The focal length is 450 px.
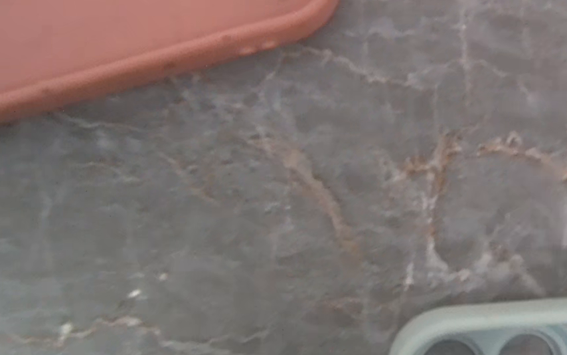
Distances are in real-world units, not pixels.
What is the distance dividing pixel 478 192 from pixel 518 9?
0.039 m

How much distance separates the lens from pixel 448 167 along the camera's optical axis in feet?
0.306

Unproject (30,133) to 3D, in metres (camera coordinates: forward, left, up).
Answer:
(0.109, 0.049, 0.008)

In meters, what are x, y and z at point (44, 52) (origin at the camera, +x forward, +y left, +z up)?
(0.105, 0.045, 0.023)

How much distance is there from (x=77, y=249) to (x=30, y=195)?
0.014 meters

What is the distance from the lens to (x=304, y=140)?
0.099 metres

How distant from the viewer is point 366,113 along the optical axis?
0.096 m

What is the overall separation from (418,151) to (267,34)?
0.038 meters

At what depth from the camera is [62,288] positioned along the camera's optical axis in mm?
108

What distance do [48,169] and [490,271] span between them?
97 millimetres

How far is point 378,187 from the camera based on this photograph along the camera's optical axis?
0.096 m

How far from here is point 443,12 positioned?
0.306ft

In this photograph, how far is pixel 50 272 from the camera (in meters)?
0.108

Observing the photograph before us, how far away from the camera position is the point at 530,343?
8.9 cm

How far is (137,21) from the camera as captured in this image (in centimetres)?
10.1

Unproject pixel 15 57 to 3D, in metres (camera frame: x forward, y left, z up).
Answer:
(0.106, 0.050, 0.022)

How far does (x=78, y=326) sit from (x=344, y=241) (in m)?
0.059

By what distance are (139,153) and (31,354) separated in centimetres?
4.6
